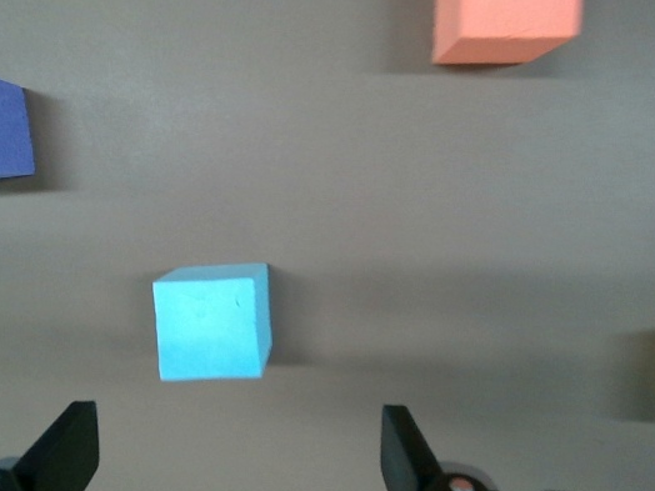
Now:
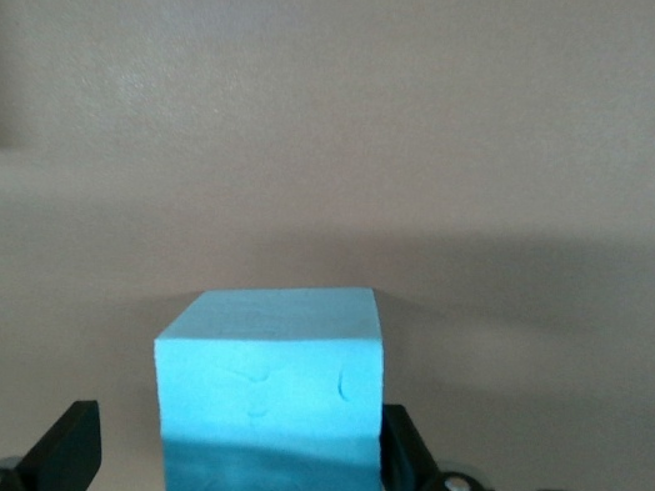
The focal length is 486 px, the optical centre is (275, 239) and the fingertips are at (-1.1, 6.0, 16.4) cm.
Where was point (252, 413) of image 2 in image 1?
[199, 315]
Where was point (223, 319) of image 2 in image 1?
[186, 275]
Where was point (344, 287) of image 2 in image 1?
[249, 263]
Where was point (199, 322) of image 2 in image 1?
[174, 276]
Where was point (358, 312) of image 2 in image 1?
[251, 271]
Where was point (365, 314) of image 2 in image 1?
[254, 271]
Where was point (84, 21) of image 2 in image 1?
[111, 123]
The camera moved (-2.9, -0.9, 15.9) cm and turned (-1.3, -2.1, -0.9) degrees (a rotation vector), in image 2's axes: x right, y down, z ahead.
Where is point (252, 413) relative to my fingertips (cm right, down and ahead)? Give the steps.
In image 1: (199, 315)
Lens distortion: small
Corrected for the turn = (199, 315) rotated by (1.3, 2.1, 0.9) degrees = (216, 302)
Shift in y = 302 - 413 = -111 px
Pixels from centre = 302 - 239 = 63 px
Depth = (focal length * move down - pixels from centre * move ahead) / shift = (486 * (-0.9) - 63 * 15.9) / (-111) = (-437.4 - 1001.7) / (-111) = -1439.1 / (-111) = 13.0 cm
Right of the camera = (x - centre x) * depth / focal length = (252 - 275) * 13.0 / 486 = -0.6 cm
Down from the camera = (y - centre y) * depth / focal length = (413 - 239) * 13.0 / 486 = 4.7 cm
From the fingertips = (right, down, depth) - fingertips = (-0.6, 4.7, 13.0) - (-1.1, 6.0, 16.4) = (0.5, -1.3, -3.4) cm
Between the fingers? maybe
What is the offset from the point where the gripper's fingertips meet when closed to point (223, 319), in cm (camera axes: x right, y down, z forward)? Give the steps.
In image 1: (186, 275)
Lens distortion: small
Corrected for the turn = (186, 275) rotated by (1.3, 2.1, 0.9) degrees = (204, 262)
Shift in y = 262 - 319 = -57 px
Pixels from centre = 262 - 239 = 23 px
Depth = (focal length * move down - pixels from centre * move ahead) / shift = (486 * (-0.9) - 23 * 15.9) / (-57) = (-437.4 - 365.7) / (-57) = -803.1 / (-57) = 14.1 cm
Right of the camera = (x - centre x) * depth / focal length = (223 - 275) * 14.1 / 486 = -1.5 cm
Down from the camera = (y - centre y) * depth / focal length = (319 - 239) * 14.1 / 486 = 2.3 cm
From the fingertips = (right, down, depth) - fingertips = (-1.5, 2.3, 14.1) - (-1.1, 6.0, 16.4) = (-0.4, -3.7, -2.3) cm
Between the fingers? no
